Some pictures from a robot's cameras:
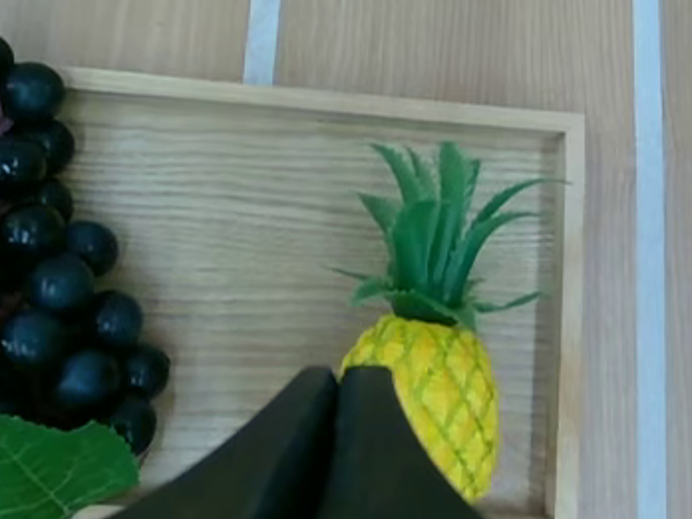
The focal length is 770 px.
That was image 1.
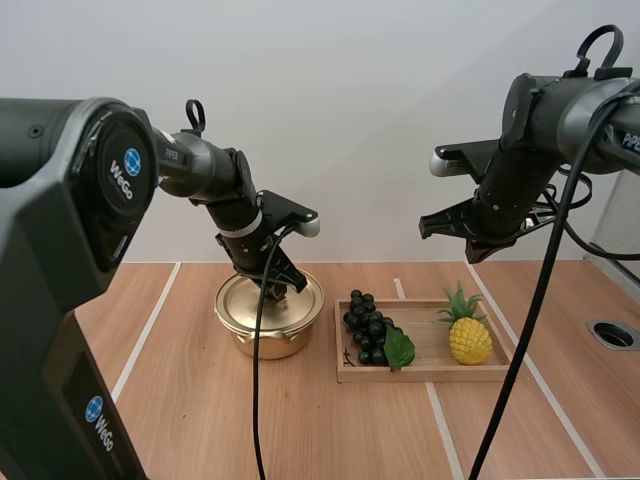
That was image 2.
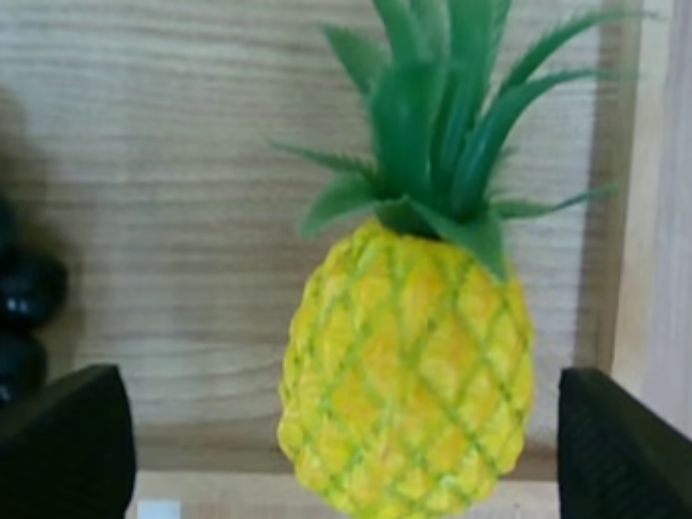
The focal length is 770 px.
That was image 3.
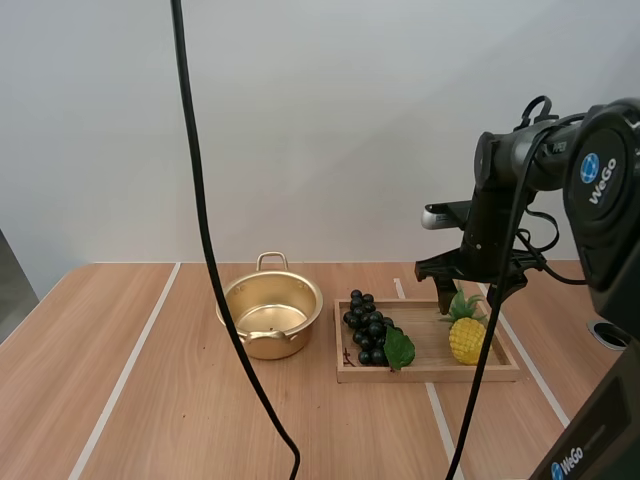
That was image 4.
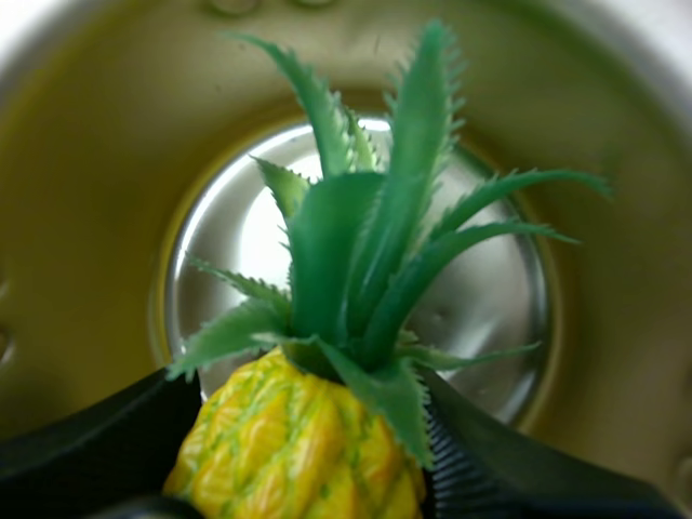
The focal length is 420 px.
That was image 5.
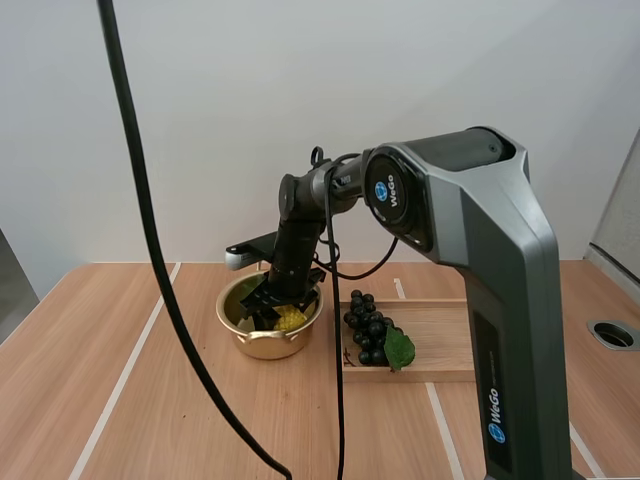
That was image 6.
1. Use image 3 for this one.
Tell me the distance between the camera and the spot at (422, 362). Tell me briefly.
6.1 in from the camera.
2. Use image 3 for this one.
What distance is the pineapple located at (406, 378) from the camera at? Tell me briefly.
Roughly 6.1 in.
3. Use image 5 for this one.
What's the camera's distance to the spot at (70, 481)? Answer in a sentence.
I'd say 2.6 in.
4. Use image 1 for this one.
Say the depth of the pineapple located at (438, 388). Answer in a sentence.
Its depth is about 9.4 in.
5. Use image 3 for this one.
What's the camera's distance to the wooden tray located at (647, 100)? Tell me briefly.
Estimated at 7.3 in.
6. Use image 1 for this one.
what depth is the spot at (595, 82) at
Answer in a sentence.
I'd say 12.4 in.
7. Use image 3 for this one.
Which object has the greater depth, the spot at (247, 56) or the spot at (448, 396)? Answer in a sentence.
I think the spot at (247, 56).
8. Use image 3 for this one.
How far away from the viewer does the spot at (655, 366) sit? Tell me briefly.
Around 8.8 in.
